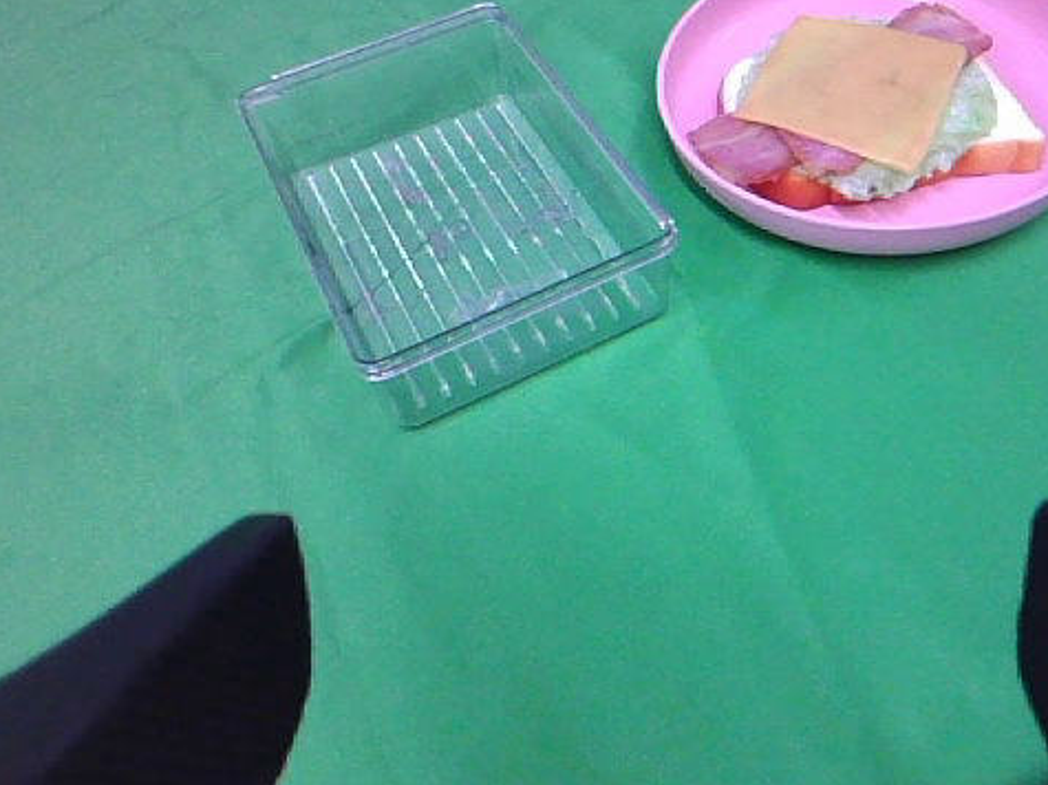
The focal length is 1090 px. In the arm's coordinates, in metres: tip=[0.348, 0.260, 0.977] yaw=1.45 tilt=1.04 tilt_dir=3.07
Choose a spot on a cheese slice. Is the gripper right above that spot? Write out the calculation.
Cheese slice: pixel (863, 87)
Where the gripper would land: below the picture
Error right in the picture: about 0.081 m
Error up in the picture: about 0.337 m
Picture right, in the arm's axes = (cos(yaw), sin(yaw)) = (cos(1.45), sin(1.45)) = (0.121, 0.993)
Picture up, in the arm's axes = (-sin(yaw), cos(yaw)) = (-0.993, 0.121)
Move = error right * picture right + error up * picture up = 0.081 * (0.121, 0.993) + 0.337 * (-0.993, 0.121) = (-0.325, 0.121) m
Goal = tip + move = (0.348, 0.260) + (-0.325, 0.121) = (0.023, 0.381) m
Distance to move = sqrt((-0.325)^2 + 0.121^2) = 0.347 m
Lined up (within 0.02 m)? 0.347 >= 0.02, so no
